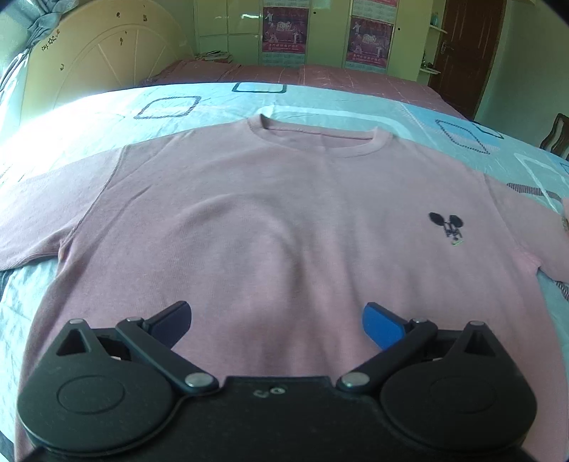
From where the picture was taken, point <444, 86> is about 223 cm away.
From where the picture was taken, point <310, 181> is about 26 cm away.
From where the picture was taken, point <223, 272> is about 19 cm away.
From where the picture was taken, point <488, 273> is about 19 cm away.
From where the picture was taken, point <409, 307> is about 17 cm away.
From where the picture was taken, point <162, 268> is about 18 cm away.
